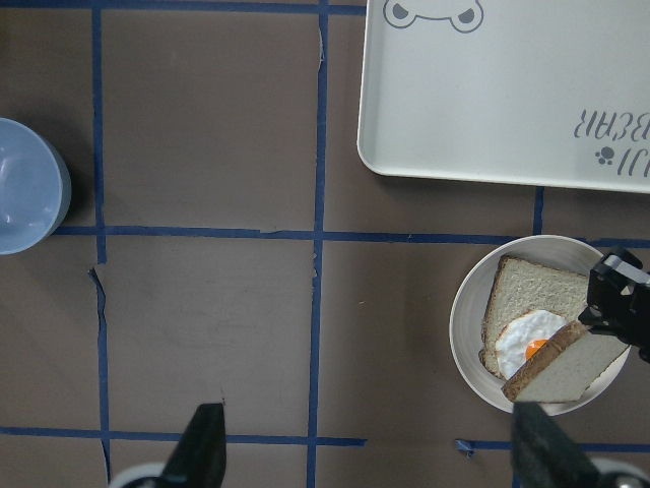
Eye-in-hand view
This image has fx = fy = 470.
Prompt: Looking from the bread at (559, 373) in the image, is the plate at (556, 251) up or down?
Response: up

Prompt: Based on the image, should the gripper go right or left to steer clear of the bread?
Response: left

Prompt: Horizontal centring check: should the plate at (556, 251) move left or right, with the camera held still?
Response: left

